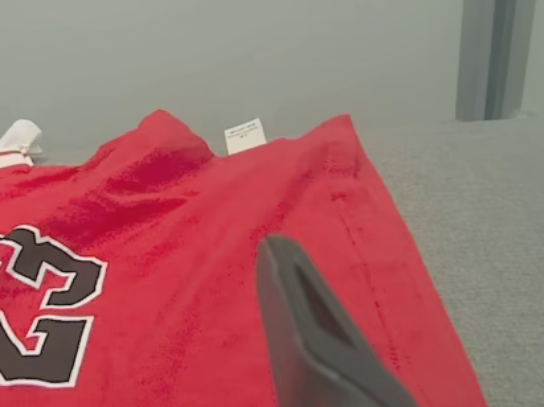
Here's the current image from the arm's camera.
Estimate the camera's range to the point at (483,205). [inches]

14 inches

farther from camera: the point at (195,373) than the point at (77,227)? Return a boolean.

false

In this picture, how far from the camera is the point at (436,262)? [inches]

12 inches

